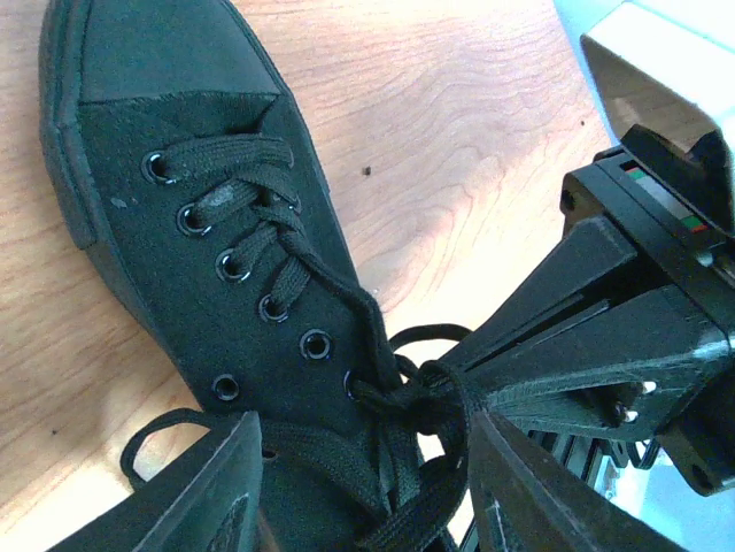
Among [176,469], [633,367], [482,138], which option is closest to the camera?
[176,469]

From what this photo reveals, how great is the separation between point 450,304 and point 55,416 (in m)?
0.197

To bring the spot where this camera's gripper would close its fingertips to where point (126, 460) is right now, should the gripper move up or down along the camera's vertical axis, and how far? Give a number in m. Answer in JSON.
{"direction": "down", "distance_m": 0.021}

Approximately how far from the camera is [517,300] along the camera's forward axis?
13.3 cm

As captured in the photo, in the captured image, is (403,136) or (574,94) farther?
(574,94)

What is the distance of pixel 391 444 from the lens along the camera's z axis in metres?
0.120

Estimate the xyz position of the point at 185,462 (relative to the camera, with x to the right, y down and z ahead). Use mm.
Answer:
(-27, 28, 69)

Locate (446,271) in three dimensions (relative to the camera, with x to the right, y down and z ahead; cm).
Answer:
(4.9, -0.4, 26.8)

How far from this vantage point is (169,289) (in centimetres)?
12.2

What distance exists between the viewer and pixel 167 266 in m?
0.122

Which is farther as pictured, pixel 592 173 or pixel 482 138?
pixel 482 138

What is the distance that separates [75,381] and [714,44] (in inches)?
6.74

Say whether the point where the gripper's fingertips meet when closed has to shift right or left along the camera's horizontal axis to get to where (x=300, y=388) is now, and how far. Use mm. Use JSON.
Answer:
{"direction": "left", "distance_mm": 18}

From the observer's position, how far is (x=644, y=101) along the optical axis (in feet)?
0.296

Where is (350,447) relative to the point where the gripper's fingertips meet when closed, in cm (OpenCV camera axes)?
(-0.4, 1.0, 2.3)

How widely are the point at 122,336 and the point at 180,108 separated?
0.074 m

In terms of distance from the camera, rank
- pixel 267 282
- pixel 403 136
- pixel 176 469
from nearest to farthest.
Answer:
pixel 176 469 → pixel 267 282 → pixel 403 136

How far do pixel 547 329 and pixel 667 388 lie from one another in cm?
3.4

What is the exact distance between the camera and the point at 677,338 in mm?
107

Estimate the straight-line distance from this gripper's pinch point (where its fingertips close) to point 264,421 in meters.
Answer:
0.038

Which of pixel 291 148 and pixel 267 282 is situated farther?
pixel 291 148

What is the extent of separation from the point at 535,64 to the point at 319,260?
40.2 cm

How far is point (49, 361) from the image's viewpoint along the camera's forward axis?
130 millimetres

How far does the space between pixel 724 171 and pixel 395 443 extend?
9.5 cm

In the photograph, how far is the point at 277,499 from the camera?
126 millimetres

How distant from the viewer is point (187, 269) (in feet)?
0.403

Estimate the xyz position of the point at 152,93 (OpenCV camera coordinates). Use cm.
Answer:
(-5.8, -5.0, 12.2)
